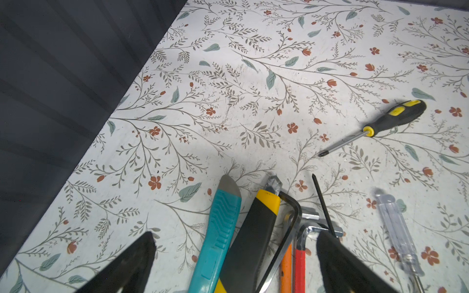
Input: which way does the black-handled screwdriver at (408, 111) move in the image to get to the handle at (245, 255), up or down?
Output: Down
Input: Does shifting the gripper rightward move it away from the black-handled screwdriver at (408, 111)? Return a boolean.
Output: False
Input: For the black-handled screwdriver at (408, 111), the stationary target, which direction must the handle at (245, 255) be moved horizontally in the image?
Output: Right
